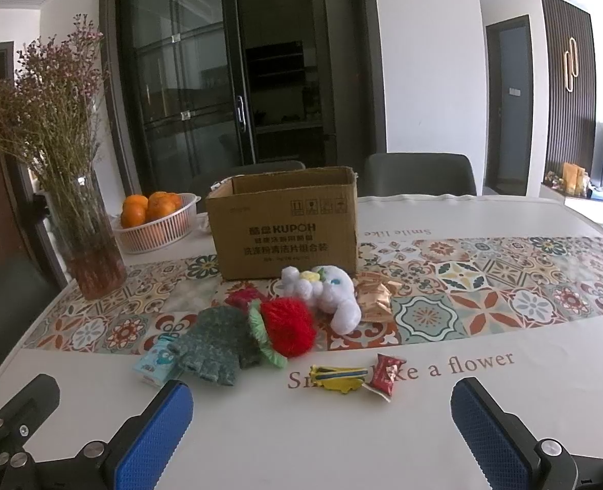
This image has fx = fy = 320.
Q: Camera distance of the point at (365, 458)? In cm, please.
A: 23.3
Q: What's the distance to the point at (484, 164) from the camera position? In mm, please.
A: 1589
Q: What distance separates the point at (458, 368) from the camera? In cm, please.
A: 30.8
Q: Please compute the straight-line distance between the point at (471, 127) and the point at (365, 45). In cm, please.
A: 74.3
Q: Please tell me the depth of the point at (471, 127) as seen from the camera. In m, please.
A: 1.504
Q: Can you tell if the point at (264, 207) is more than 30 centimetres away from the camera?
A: Yes
